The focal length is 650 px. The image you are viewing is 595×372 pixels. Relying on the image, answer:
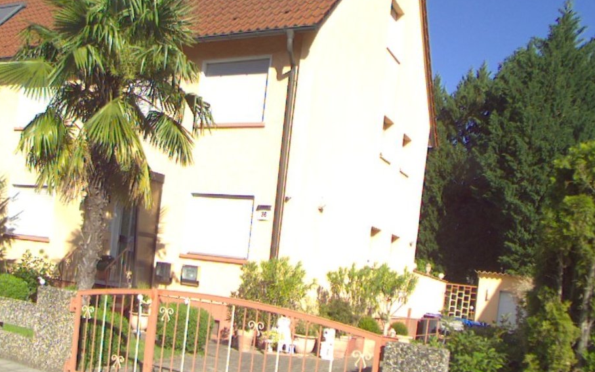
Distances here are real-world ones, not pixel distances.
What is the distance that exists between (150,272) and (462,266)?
28713 millimetres

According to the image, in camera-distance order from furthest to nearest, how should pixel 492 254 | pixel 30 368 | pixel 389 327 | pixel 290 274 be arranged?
pixel 492 254 > pixel 389 327 > pixel 290 274 > pixel 30 368

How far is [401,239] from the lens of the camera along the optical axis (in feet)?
62.4

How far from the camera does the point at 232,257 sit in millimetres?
13192

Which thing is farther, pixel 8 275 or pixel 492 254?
pixel 492 254

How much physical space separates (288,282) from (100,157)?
416cm

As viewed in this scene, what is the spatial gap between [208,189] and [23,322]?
6.61m

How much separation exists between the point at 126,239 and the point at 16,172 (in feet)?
13.3

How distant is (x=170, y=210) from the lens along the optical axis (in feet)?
45.7

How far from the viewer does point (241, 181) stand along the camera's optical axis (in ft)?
43.8

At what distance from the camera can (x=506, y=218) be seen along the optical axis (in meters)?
35.7

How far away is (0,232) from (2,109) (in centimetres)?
315

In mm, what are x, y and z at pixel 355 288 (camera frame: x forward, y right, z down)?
(13174, 1143, 1993)

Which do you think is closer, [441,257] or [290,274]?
[290,274]

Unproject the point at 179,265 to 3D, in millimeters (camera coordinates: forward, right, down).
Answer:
(13630, -2533, 1619)

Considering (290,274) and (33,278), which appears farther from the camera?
(33,278)

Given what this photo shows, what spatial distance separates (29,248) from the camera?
15612 mm

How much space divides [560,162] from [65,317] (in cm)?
520

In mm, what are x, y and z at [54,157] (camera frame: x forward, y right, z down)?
(8961, -3452, -403)

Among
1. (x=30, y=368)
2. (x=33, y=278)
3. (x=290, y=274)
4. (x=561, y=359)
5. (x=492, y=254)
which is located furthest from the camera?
(x=492, y=254)

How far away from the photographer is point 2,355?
738 cm

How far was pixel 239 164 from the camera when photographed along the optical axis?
13.4 metres

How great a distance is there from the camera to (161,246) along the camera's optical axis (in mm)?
13938
